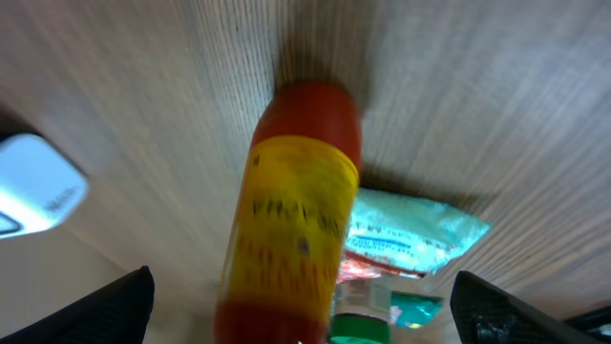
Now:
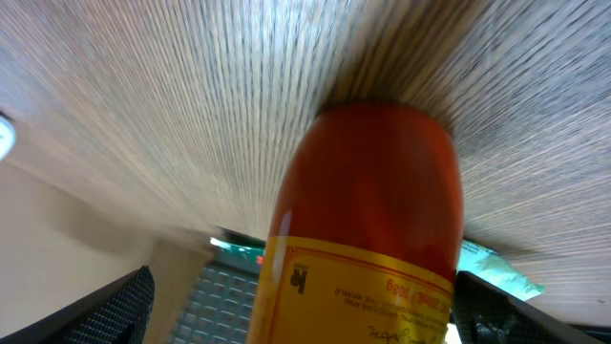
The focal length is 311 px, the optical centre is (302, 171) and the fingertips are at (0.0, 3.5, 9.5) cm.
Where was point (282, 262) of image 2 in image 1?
[249, 160]
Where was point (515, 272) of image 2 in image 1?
[467, 215]
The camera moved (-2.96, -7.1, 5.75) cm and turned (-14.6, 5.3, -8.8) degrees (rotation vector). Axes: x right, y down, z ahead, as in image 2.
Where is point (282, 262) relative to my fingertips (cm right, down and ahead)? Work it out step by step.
Match in image 1: (249, 160)
Lens distortion: small
With the camera's turn undone = (249, 160) rotated by (14.6, -5.3, 8.8) degrees = (224, 66)
Parallax in y = 66 - 262 = -196 px
Pixels from centre = 66 - 171 = -105 px
Depth = (focal length * move down - pixels from centre * move ahead) / parallax = (311 * (-7.1) - (-105) * 5.75) / (-196) = (-2208.1 - (-603.75)) / (-196) = -1604.35 / (-196) = 8.2 cm
Right of the camera = (x - centre x) * depth / focal length = (282 - 302) * 8.2 / 311 = -0.5 cm
Down from the camera = (y - centre y) * depth / focal length = (262 - 171) * 8.2 / 311 = 2.4 cm
Offset = (right, down, depth) - fingertips = (-0.5, 2.4, 8.2) - (0.0, 3.5, 9.5) = (-0.5, -1.1, -1.3) cm
Between the fingers? maybe
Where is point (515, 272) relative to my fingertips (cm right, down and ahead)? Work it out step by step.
Match in image 1: (467, 215)
Lens distortion: small
With the camera's turn undone = (467, 215) rotated by (14.6, -5.3, 8.8) degrees = (428, 157)
Parallax in y = 157 - 272 = -115 px
Pixels from centre = 157 - 171 = -14 px
Depth = (focal length * move down - pixels from centre * move ahead) / parallax = (311 * (-7.1) - (-14) * 5.75) / (-115) = (-2208.1 - (-80.5)) / (-115) = -2127.6 / (-115) = 18.5 cm
Right of the camera: about 12.8 cm
Down from the camera: about 6.1 cm
Offset = (right, down, depth) - fingertips = (12.8, 6.1, 18.5) - (0.0, 3.5, 9.5) = (12.8, 2.6, 9.0) cm
Between the fingers? no
